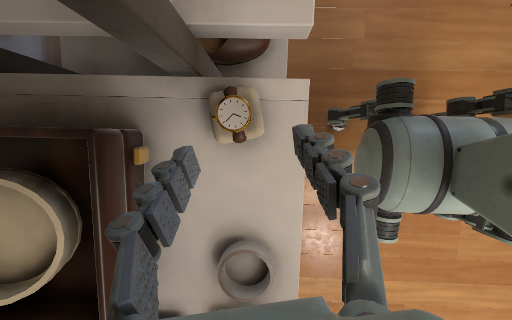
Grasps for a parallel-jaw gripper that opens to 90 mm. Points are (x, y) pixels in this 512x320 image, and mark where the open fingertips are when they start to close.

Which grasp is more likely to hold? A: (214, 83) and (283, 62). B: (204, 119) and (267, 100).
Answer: B

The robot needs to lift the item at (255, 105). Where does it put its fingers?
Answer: [[203, 123], [272, 110]]

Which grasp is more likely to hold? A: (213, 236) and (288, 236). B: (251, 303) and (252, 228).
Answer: B

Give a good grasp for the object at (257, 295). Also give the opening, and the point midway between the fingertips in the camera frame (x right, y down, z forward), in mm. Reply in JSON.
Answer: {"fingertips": [[210, 262], [284, 271]], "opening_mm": 83, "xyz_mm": [-10, 119, 247]}

